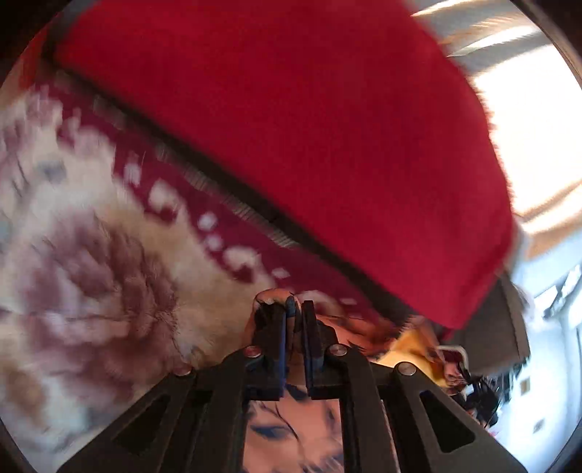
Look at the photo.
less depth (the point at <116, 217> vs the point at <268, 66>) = the point at <116, 217>
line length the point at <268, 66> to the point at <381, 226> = 29.0 cm
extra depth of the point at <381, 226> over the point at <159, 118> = 13.9 cm
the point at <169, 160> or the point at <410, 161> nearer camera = the point at <169, 160>
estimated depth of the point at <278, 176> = 26.9 cm
